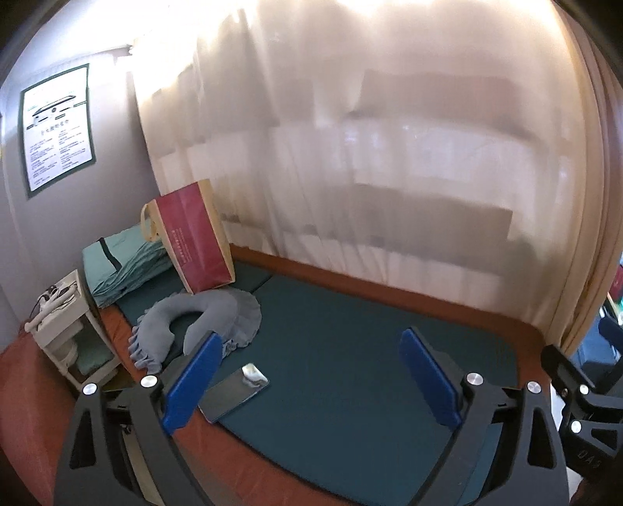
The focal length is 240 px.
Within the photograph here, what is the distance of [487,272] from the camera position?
0.522 metres

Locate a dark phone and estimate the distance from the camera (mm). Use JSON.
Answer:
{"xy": [233, 393], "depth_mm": 439}

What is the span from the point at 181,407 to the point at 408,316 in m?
0.620

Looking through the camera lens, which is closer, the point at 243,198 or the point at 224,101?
the point at 224,101

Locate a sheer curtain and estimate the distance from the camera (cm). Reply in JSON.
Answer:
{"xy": [370, 155], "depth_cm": 53.8}

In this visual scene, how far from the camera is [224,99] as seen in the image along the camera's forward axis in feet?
2.098

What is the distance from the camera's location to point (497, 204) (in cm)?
42.3

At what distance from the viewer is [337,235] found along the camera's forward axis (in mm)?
732

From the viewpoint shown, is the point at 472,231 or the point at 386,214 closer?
the point at 472,231

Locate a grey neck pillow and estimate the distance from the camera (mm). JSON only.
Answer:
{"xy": [198, 323], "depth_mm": 565}

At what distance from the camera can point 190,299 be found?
668mm

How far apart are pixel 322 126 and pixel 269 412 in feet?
2.244

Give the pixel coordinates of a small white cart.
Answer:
[66, 323]

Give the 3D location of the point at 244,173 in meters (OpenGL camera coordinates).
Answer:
(-0.239, 0.331, -0.789)

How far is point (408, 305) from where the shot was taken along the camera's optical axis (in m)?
0.639

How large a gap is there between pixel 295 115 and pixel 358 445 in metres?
0.786

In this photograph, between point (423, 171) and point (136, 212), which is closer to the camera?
point (423, 171)

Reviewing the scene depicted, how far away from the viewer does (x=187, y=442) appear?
0.340m

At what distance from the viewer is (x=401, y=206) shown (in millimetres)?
571

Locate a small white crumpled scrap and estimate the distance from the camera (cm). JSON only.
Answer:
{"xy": [252, 373], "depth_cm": 48.4}

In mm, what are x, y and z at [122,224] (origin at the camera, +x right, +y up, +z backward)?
(-1144, 250, -1097)

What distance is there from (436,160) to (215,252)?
2.139 ft
